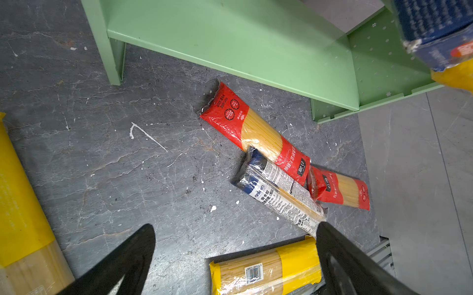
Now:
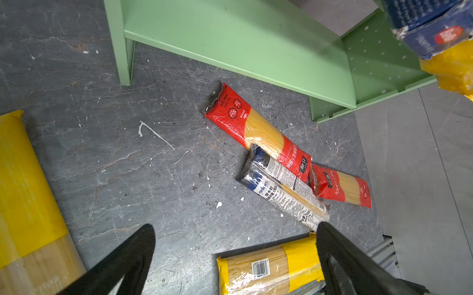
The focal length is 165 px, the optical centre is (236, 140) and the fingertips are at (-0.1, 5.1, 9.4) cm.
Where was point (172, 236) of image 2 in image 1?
[164, 241]
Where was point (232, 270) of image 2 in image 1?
[224, 275]
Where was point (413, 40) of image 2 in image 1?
[425, 53]
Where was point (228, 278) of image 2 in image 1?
[220, 284]
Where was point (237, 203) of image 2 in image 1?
[232, 207]
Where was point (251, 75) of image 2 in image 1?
[248, 77]
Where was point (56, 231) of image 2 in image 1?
[41, 239]
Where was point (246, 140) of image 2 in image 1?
[243, 142]
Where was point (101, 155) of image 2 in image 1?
[90, 159]
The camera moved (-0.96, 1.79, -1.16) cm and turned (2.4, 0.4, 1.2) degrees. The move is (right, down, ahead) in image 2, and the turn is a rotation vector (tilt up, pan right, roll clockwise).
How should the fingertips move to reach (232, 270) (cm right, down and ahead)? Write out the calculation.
Same point in image 1: (224, 275)
Lens distortion: small
Corrected for the turn = (224, 275) rotated by (-2.4, -0.4, -1.2) degrees = (225, 287)
Disparity in y = 287 - 270 = 17 px
Pixels from centre = 287 - 140 = 147 px
Depth = (focal length * move down - pixels from centre * move ahead) / disparity = (165 * 1.79 - 147 * (-1.16)) / 17 = (295.35 - (-170.52)) / 17 = 465.87 / 17 = 27.4 cm
Right of the camera: about -0.7 cm
Down from the camera: about 20.2 cm
Offset = (right, down, depth) - fingertips = (-0.7, 20.2, 27.4) - (-0.1, 5.1, 9.4) = (-0.6, 15.1, 18.0) cm
Would the fingertips close on that exact spot? no
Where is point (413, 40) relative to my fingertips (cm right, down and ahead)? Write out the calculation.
Same point in image 1: (425, 53)
Lens distortion: small
Corrected for the turn = (425, 53) rotated by (-2.4, -0.4, -1.2) degrees = (417, 59)
Disparity in y = 59 - 40 = 19 px
Pixels from centre = 59 - 140 = -81 px
Depth = (focal length * move down - pixels from centre * move ahead) / disparity = (165 * 1.79 - (-81) * (-1.16)) / 19 = (295.35 - 93.96) / 19 = 201.39 / 19 = 10.6 cm
Right of the camera: about 11.4 cm
Down from the camera: about -6.0 cm
Offset = (right, down, depth) - fingertips = (11.4, -6.0, 10.6) - (-0.1, 5.1, 9.4) = (11.5, -11.1, 1.2) cm
Would the fingertips close on that exact spot? no
